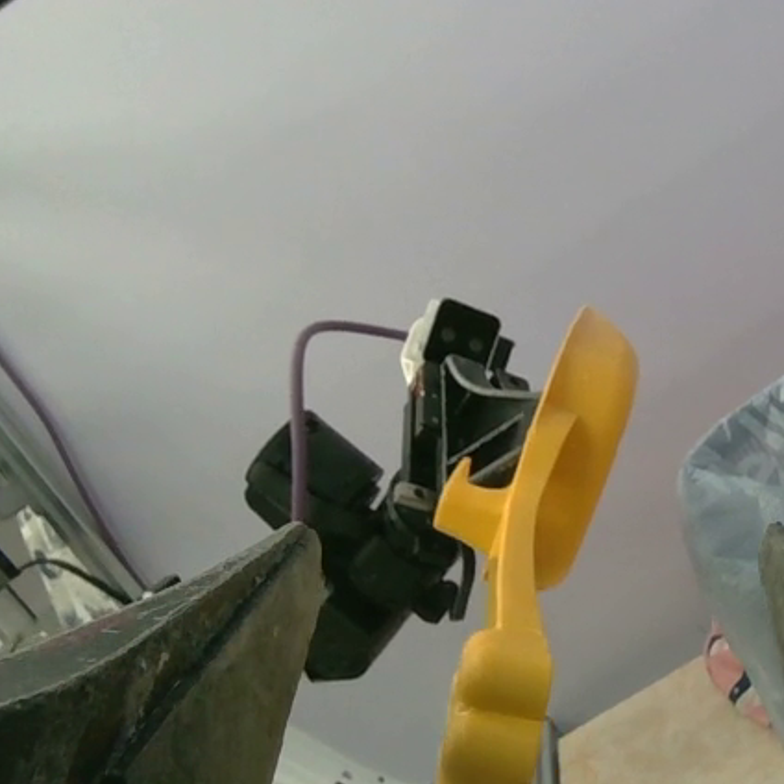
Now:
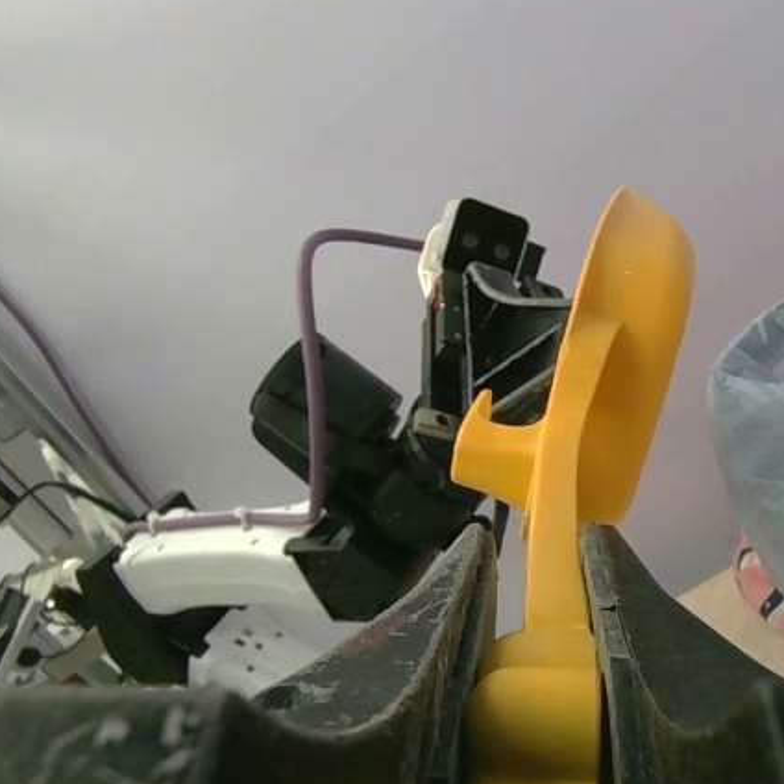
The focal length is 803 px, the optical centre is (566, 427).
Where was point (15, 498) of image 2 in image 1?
[14, 571]
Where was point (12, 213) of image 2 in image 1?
[35, 304]
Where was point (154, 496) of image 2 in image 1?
[148, 579]
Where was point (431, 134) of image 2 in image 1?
[431, 244]
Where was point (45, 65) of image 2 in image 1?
[81, 174]
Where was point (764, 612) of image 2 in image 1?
[733, 698]
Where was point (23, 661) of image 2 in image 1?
hidden
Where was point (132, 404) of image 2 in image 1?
[131, 484]
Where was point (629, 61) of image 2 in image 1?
[611, 187]
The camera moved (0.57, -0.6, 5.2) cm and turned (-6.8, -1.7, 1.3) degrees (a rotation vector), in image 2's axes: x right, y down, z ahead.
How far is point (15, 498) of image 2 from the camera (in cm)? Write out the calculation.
Match in image 1: (14, 571)
Lens distortion: too large to triangulate
Depth ≈ 69.7 cm
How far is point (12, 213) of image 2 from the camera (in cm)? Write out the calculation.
Match in image 1: (35, 304)
Lens distortion: too large to triangulate
Depth ≈ 75.8 cm
